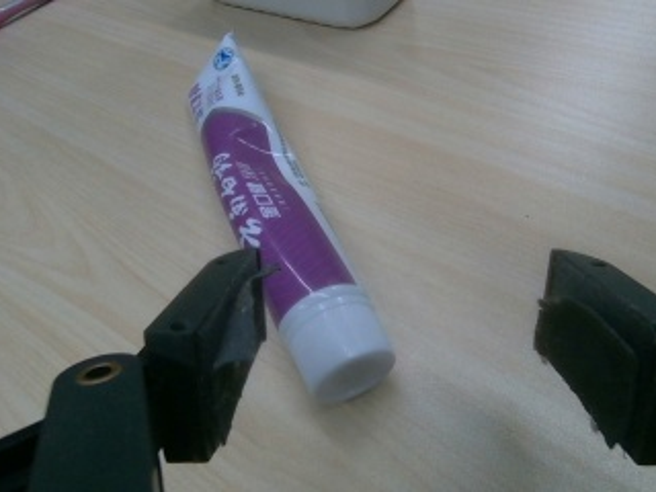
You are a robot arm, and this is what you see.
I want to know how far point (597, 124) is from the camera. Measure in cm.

Somewhere near 18.6 centimeters.

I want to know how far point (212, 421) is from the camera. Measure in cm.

Somewhere near 7.0 centimeters.

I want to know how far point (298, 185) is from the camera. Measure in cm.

Somewhere near 17.0 centimeters.

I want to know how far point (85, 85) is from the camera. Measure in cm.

Somewhere near 28.7 centimeters.

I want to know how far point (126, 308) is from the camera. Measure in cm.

Somewhere near 17.8 centimeters.

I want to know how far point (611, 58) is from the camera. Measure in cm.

Somewhere near 20.9 centimeters.

